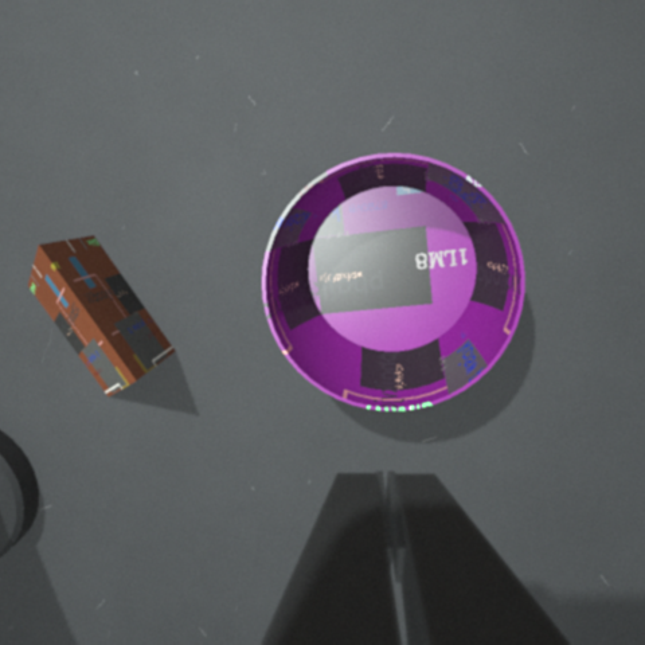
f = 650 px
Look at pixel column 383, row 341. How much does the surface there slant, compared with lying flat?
0°
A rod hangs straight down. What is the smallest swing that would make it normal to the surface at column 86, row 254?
90°
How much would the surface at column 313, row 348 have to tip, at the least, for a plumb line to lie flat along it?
13°
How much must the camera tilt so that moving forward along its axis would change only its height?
14°
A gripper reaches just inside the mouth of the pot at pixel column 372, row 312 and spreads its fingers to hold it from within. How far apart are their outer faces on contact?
11 cm
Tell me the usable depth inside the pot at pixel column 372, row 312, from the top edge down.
5 cm
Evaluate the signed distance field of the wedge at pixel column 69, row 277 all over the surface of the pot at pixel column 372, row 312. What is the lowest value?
7 cm
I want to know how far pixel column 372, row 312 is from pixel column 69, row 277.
15 cm
